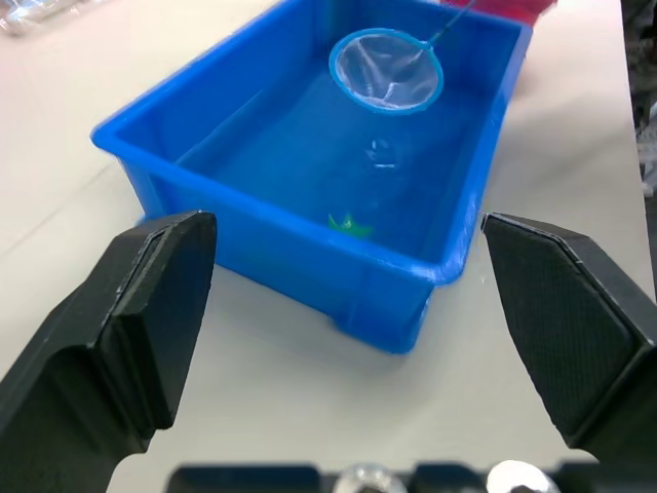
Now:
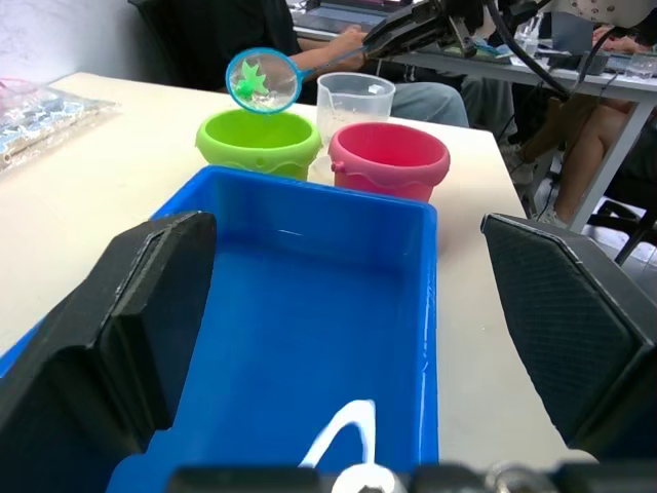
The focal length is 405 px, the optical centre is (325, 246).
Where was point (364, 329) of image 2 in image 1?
[447, 133]
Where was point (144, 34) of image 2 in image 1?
out of view
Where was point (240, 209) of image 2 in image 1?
[350, 24]
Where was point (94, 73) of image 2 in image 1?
out of view
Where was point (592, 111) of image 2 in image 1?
out of view
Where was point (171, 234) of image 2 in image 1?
on the gripper
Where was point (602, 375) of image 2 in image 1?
on the gripper
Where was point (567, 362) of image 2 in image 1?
on the gripper
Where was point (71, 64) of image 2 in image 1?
out of view
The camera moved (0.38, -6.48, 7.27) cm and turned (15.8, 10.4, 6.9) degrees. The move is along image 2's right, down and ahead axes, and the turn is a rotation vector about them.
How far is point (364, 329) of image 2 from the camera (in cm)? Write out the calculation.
In image 1: (447, 133)
Lens distortion: small
Corrected for the turn = (447, 133) rotated by (-15.8, -10.4, -6.9) degrees = (360, 241)
Shift in y = 241 − 329 = -88 px
Pixels from centre = 241 − 246 = -5 px
Depth = (focal length × move down − pixels from centre × move ahead) ÷ shift = (405 × (-6.48) − (-5) × 7.27) ÷ (-88) = (-2624.4 − (-36.35)) ÷ (-88) = -2588.05 ÷ (-88) = 29.4 cm
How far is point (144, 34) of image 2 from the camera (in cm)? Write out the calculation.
In image 1: out of view, so can't triangulate
Depth ≈ 88.5 cm
